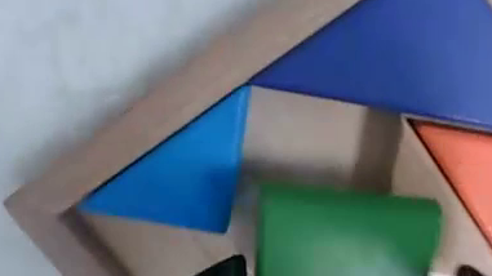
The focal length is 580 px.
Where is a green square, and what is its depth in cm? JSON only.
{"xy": [344, 262], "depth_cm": 11.8}
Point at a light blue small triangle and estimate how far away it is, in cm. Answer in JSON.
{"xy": [182, 178], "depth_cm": 12.6}
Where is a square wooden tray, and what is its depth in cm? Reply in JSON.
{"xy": [182, 108], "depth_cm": 12.2}
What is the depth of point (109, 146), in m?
0.125
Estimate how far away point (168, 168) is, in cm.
12.6
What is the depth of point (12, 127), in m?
0.130
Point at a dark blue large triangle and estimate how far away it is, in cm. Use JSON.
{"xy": [415, 56], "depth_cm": 11.6}
